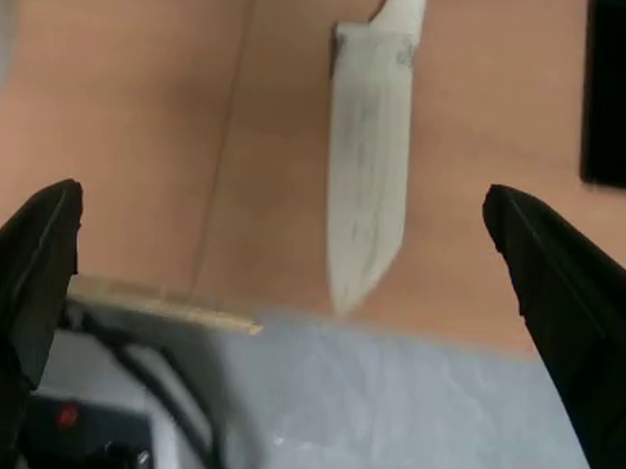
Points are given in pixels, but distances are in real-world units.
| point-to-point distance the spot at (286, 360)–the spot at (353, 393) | 143 mm |
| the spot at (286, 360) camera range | 1063 mm |
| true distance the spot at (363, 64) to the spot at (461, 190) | 93 mm |
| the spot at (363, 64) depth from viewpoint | 319 mm |
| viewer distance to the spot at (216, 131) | 313 mm |
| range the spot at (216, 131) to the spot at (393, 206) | 111 mm |
